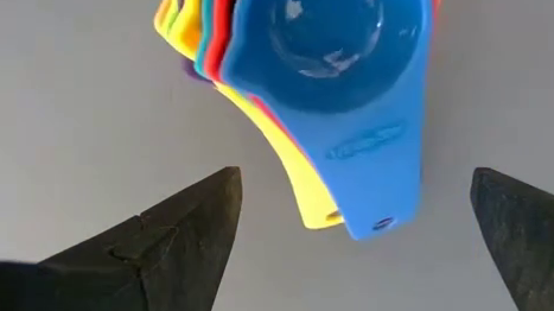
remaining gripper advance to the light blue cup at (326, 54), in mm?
17 mm

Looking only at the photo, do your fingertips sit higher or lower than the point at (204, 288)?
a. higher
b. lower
a.

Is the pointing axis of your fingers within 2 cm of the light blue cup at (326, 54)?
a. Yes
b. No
b.

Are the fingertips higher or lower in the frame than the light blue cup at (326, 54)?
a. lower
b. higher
a.

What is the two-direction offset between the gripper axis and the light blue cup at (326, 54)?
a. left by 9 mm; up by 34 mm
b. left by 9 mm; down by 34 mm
a.

